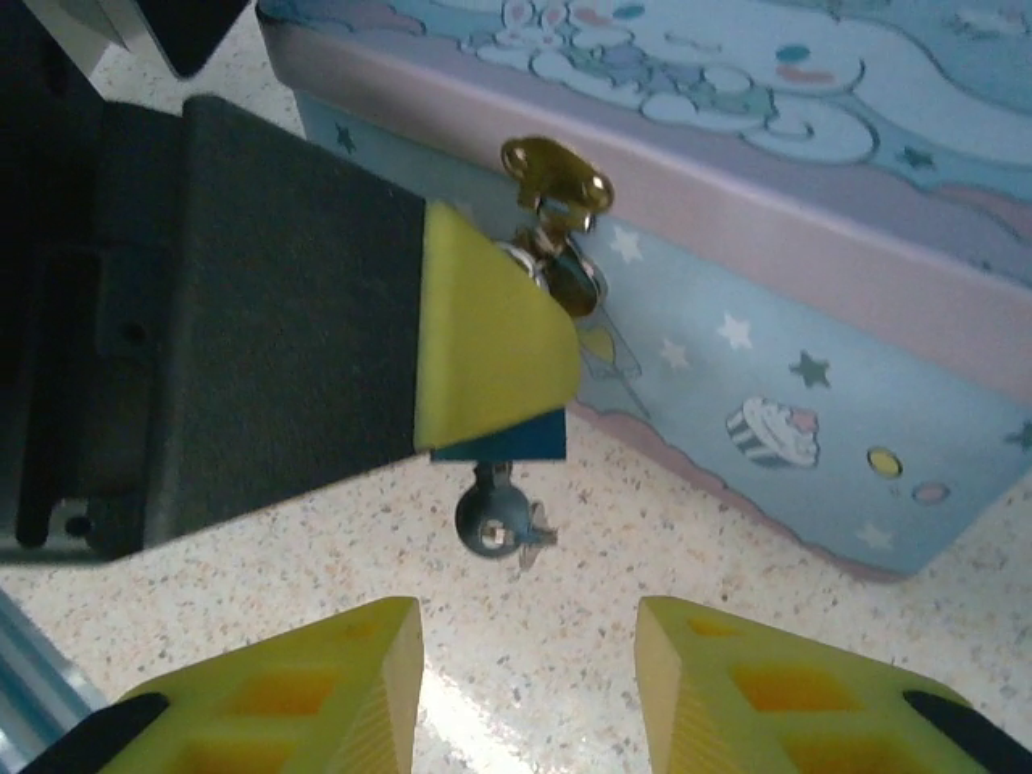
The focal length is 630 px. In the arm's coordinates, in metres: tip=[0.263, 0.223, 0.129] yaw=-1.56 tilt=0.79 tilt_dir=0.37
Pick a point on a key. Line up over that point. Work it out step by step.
Key: pixel (497, 520)
Going straight down, the gripper lands at: (652, 594)
Error right in the picture ≈ -0.011 m
Error up in the picture ≈ 0.017 m
Picture right, in the arm's axes = (cos(yaw), sin(yaw)) = (cos(-1.56), sin(-1.56)) = (0.011, -1.000)
Picture up, in the arm's axes = (-sin(yaw), cos(yaw)) = (1.000, 0.011)
Move = error right * picture right + error up * picture up = -0.011 * (0.011, -1.000) + 0.017 * (1.000, 0.011) = (0.017, 0.011) m
Goal = tip + move = (0.263, 0.223) + (0.017, 0.011) = (0.280, 0.234) m
Length of the move = sqrt(0.017^2 + 0.011^2) = 0.02025 m
Lined up to begin with (within 0.02 m)? 0.02025 >= 0.02, so no
